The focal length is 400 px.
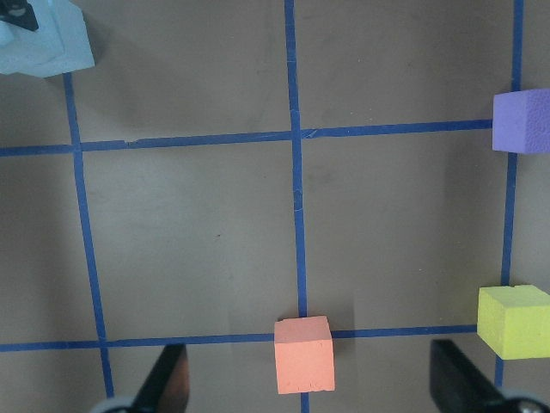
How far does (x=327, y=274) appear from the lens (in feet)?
1.533

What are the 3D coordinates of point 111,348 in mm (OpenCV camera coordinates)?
(-203, 174, 489)

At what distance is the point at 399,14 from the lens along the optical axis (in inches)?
16.31

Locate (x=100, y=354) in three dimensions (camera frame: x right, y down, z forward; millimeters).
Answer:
(-217, 182, 491)

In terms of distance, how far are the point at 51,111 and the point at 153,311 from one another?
255mm

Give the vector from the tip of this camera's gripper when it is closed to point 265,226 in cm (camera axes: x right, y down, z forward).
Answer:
(-2.4, -3.5, 29.8)

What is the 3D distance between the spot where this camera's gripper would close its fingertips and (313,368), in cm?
28.7

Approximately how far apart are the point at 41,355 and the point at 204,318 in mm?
211

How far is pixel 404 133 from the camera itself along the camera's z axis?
0.437m

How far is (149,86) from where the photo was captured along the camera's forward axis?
432mm

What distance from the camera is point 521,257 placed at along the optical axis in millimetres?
460

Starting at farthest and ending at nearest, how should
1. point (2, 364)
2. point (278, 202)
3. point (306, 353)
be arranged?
point (2, 364)
point (278, 202)
point (306, 353)

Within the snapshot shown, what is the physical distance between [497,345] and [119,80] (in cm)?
49.8

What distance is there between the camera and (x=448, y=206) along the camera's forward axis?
0.451 metres

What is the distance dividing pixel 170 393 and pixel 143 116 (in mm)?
369

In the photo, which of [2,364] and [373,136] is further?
[2,364]

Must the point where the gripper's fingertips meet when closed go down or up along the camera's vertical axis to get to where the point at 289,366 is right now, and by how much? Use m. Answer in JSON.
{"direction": "down", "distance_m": 0.111}

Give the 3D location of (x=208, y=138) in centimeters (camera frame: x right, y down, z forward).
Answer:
(-7.5, -7.4, 44.1)

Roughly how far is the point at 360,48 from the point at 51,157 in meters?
0.359

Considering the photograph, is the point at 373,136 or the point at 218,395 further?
the point at 218,395

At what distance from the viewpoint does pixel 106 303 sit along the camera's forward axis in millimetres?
478

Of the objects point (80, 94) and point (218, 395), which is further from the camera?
point (218, 395)

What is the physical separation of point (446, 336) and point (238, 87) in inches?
14.91

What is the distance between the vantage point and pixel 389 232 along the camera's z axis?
45.7 centimetres

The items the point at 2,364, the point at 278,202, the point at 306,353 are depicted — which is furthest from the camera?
the point at 2,364

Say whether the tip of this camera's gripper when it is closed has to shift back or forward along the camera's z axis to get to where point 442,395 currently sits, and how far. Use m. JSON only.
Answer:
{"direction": "back", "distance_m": 0.026}

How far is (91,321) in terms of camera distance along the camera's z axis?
19.01 inches
